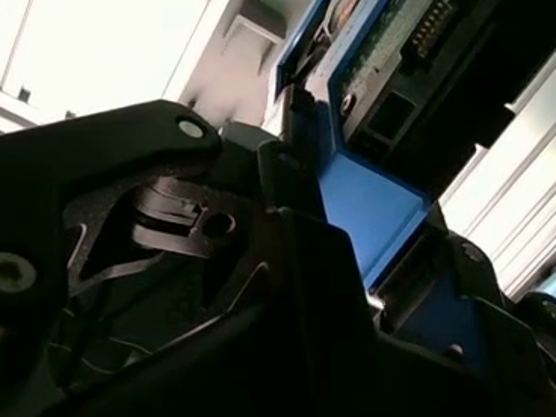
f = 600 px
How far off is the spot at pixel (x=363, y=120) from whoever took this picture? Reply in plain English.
Maybe 13.0 centimeters.
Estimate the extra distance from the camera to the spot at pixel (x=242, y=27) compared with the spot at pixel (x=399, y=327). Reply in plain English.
By about 32.0 centimeters.
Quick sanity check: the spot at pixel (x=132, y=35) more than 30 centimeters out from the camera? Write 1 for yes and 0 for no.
1
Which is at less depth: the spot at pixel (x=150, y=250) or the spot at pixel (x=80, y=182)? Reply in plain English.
Looks like the spot at pixel (x=80, y=182).
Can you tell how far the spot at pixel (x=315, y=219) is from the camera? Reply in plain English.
Somewhere near 9.8 centimeters.
